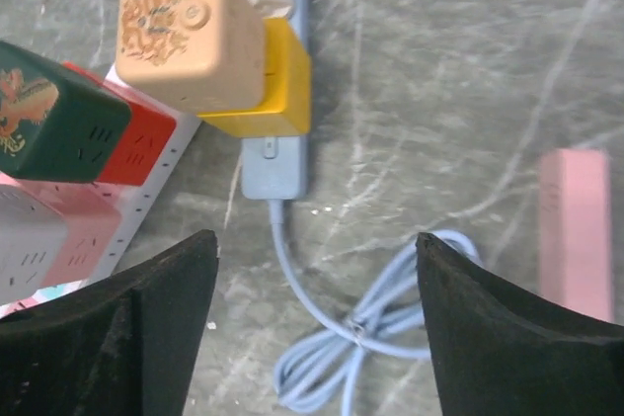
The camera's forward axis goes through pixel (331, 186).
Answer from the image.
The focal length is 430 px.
How far is the light blue socket strip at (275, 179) from the fingertips along the camera's axes (x right, y up, z backward)? Express x, y, z in centimeters as the signed offset from the fingertips to it.

(-3.4, 2.4, -15.8)

